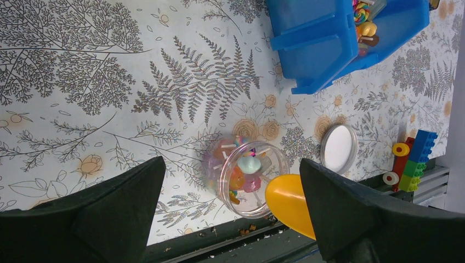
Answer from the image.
**The jar @ (244,161) left of the gripper?**
no

**Relative to the hand, does the yellow scoop @ (284,196) fall on the left or right?**
right

**Work out how far the gripper fingertips are from the blue bin @ (313,41). Use m. Leave out the unit.**
0.167

**Given the gripper's current pointing direction, how far ahead of the fingertips is the yellow scoop @ (284,196)? Use m. Leave out the unit.**
0.025

